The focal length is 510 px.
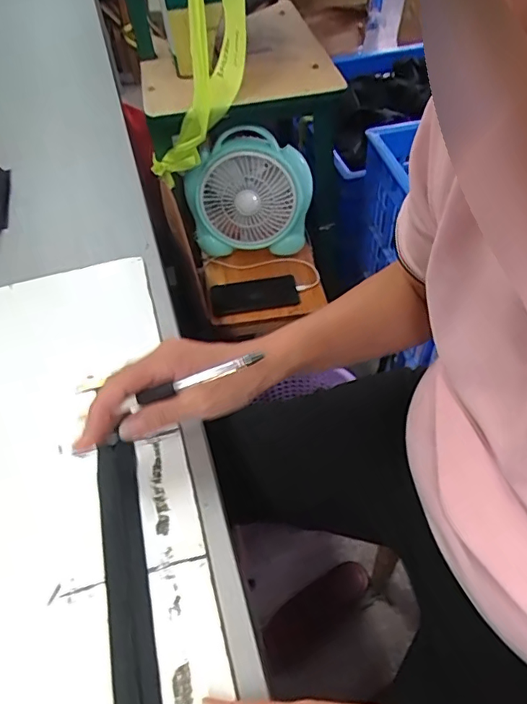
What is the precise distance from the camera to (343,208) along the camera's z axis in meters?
1.105

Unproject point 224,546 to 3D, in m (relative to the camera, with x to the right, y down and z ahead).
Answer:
(-0.030, 0.148, 0.390)

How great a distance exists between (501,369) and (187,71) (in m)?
0.843

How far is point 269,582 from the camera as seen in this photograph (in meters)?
1.022

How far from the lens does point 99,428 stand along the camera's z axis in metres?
0.366

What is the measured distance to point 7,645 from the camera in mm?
346

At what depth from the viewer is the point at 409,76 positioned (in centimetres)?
148.4

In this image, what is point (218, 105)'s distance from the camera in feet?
2.705

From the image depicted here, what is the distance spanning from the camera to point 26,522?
15.66 inches

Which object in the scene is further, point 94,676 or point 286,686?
point 286,686

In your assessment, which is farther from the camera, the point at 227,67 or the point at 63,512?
the point at 227,67

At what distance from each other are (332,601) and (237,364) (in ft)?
2.671

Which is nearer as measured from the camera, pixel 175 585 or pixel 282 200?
pixel 175 585

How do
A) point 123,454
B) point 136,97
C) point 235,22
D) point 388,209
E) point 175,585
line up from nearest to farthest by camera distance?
point 175,585
point 123,454
point 235,22
point 388,209
point 136,97

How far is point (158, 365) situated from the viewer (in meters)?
0.379

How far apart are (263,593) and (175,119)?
0.882 m

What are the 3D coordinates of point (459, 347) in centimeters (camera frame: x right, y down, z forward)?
(13.0, -0.3, 33.8)

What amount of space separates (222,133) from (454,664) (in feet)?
3.229

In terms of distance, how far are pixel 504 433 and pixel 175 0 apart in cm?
92.5

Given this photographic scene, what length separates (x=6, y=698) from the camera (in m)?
0.327

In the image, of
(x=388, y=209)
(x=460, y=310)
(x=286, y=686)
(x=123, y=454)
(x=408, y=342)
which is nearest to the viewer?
(x=460, y=310)

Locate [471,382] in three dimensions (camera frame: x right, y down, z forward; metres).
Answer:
(0.136, 0.020, 0.334)
